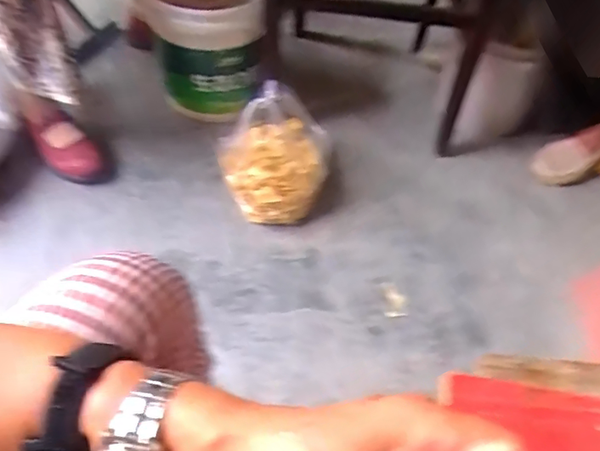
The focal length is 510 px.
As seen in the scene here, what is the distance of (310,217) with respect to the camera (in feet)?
3.05

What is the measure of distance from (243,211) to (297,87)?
343mm

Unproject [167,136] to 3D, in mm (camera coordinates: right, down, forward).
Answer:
(-285, -192, 1109)

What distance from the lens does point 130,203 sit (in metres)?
0.95

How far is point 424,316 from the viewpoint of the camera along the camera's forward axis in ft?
2.71

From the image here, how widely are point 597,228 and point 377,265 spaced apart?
43.8 centimetres

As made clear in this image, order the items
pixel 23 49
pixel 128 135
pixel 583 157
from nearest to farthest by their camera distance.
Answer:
pixel 23 49 → pixel 583 157 → pixel 128 135

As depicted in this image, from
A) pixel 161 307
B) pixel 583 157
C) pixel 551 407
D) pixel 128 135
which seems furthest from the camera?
pixel 128 135

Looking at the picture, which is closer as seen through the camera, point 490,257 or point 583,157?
point 490,257

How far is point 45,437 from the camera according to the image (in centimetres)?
25.0

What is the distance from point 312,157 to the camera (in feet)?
3.17

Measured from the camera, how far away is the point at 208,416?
0.783 ft

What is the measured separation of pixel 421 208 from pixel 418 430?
706 millimetres

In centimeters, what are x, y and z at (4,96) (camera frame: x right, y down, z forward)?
(-55.4, -24.1, 96.4)

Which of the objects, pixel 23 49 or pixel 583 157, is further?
pixel 583 157

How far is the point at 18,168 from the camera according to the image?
3.025 ft

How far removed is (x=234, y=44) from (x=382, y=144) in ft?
1.15

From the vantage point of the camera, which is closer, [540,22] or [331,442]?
[331,442]

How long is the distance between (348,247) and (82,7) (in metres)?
1.00

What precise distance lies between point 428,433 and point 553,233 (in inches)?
34.40

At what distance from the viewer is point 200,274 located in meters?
0.87

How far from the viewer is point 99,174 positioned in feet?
3.15

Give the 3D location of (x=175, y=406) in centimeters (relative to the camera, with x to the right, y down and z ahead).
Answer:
(-5.9, 8.5, 24.3)
